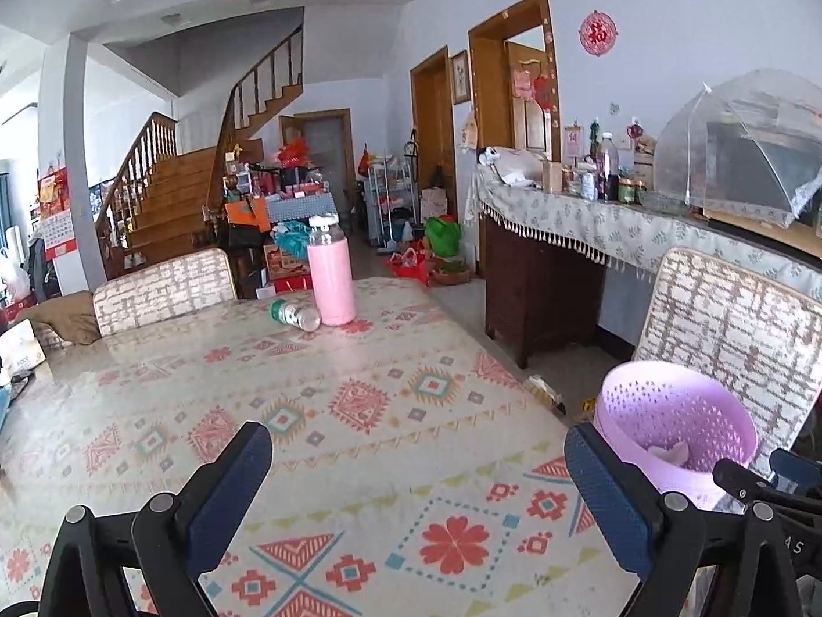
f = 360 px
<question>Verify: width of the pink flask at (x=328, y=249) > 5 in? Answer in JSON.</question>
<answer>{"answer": false}</answer>
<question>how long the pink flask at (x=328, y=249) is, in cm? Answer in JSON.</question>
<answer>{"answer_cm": 18.8}</answer>
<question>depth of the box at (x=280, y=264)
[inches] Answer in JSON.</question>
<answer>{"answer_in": 102.9}</answer>
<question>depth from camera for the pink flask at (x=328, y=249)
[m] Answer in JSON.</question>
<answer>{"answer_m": 0.551}</answer>
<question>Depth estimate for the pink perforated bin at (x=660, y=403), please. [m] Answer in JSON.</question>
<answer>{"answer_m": 0.409}</answer>
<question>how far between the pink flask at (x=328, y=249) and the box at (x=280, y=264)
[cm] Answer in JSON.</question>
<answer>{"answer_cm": 229.0}</answer>
